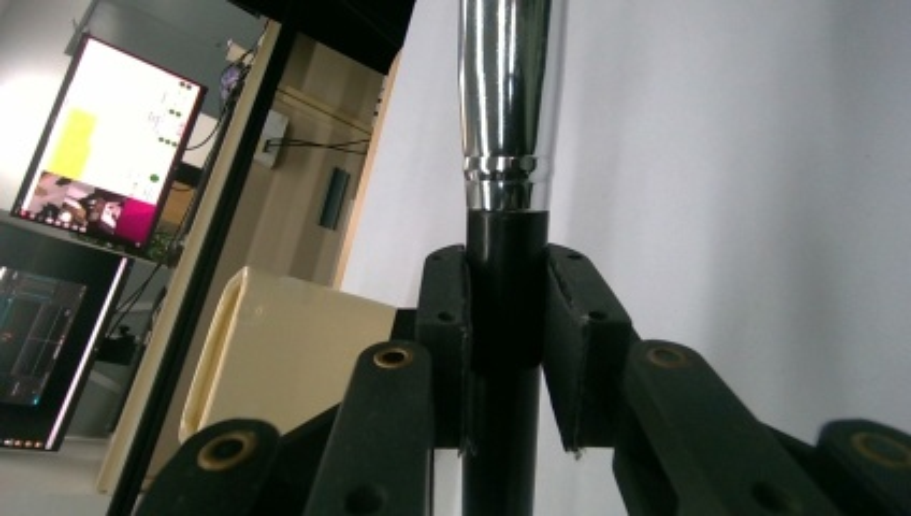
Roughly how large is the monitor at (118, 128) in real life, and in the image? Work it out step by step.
Real size ≈ 58.8 cm
Edges: (77, 231), (146, 62)
Apparent size = √((146 − 77)² + (231 − 62)²) = 183 px
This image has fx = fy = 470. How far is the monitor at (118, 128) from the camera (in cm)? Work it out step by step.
Distance from the camera = focal length × real size ÷ apparent size = 470 × 58.8 ÷ 183 = 151.0 cm
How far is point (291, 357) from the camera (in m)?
0.200
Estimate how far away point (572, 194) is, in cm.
21.1
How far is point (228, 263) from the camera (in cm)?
133.7
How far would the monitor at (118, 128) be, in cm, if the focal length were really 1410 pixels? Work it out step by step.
Distance from the camera = focal length × real size ÷ apparent size = 1410 × 58.8 ÷ 183 = 453.0 cm
